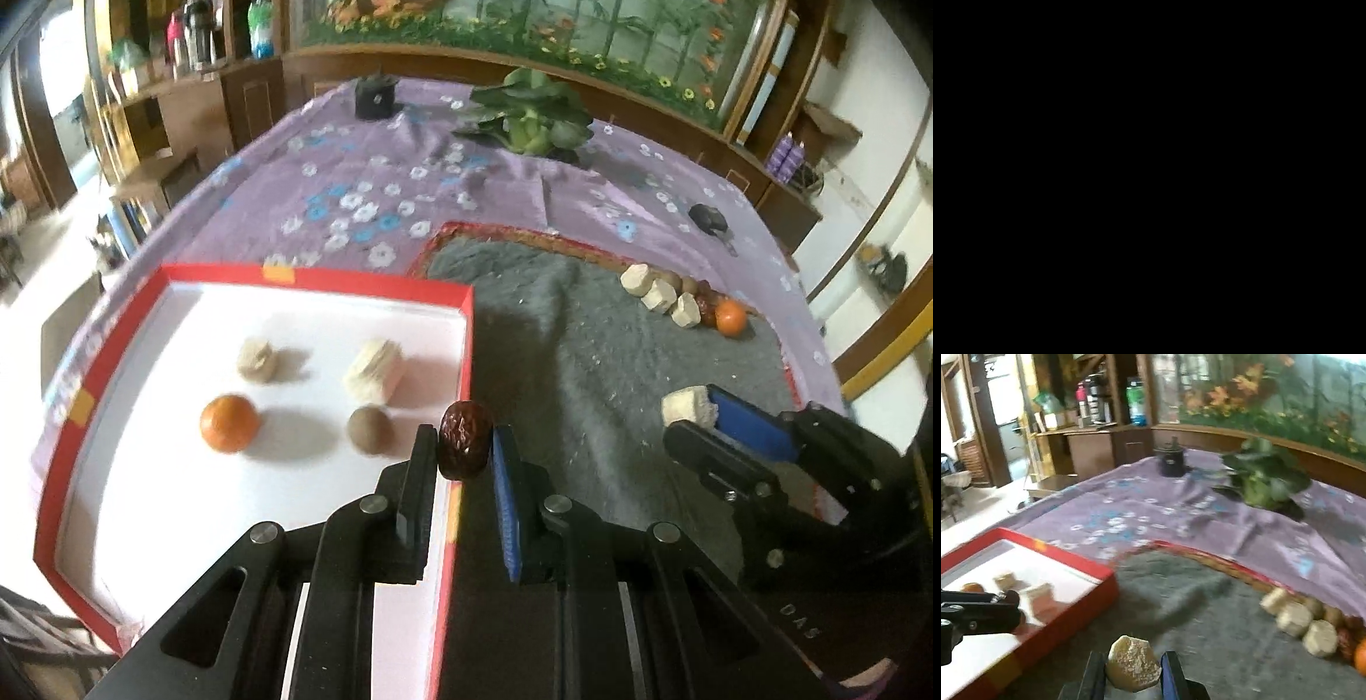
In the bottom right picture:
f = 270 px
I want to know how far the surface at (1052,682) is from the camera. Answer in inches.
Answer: I'd say 6.9 in.
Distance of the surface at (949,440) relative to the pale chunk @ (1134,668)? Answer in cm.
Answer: ~519.0 cm
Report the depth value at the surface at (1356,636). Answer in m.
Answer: I'd say 0.187 m.
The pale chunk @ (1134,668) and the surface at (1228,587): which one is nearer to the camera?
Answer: The pale chunk @ (1134,668) is nearer.
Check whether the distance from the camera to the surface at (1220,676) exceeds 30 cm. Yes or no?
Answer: no
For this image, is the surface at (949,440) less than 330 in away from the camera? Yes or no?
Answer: yes
